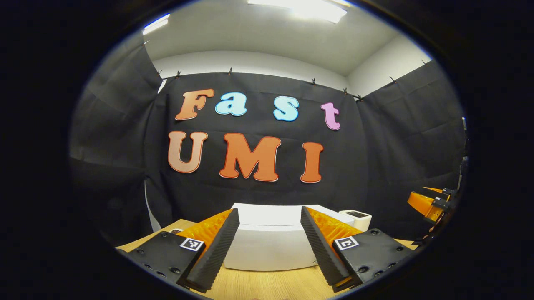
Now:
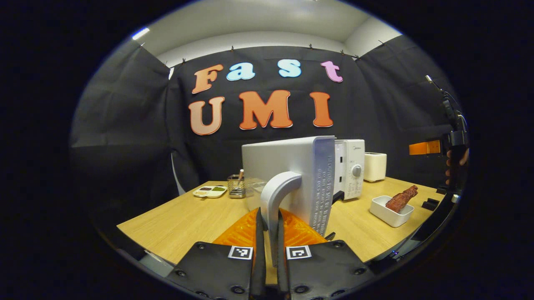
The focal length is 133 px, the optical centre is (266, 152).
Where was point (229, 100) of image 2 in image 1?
[212, 138]
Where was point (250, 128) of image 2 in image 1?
[231, 177]
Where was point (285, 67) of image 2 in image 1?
[281, 107]
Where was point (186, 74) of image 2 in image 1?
[175, 92]
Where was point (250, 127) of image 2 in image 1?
[230, 176]
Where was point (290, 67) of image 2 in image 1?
[287, 108]
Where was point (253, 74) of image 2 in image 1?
[244, 110]
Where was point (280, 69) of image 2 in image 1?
[275, 108]
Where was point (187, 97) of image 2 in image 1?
[170, 122]
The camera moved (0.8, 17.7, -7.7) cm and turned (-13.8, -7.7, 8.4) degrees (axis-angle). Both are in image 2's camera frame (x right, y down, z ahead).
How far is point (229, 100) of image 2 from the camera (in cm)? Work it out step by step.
Same point in image 1: (212, 138)
Lens distortion: too large to triangulate
Depth ~ 87.0 cm
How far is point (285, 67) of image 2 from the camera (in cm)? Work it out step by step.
Same point in image 1: (281, 107)
Lens distortion: too large to triangulate
Depth ~ 87.7 cm
